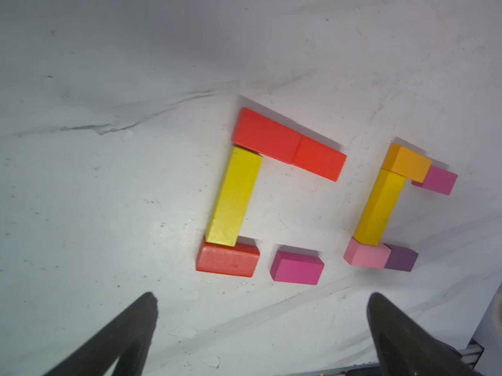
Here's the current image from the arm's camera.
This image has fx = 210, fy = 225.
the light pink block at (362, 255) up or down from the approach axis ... down
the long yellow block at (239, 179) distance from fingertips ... 11.6 centimetres
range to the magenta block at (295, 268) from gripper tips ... 15.8 centimetres
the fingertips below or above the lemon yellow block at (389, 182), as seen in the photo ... below
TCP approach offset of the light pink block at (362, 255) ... 14.2 centimetres
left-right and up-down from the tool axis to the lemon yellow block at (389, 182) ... right 15.0 centimetres, down 2.3 centimetres
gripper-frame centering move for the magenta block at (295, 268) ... right 3.6 centimetres, down 10.2 centimetres
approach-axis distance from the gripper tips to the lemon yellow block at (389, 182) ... 16.5 centimetres
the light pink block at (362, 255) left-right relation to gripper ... right
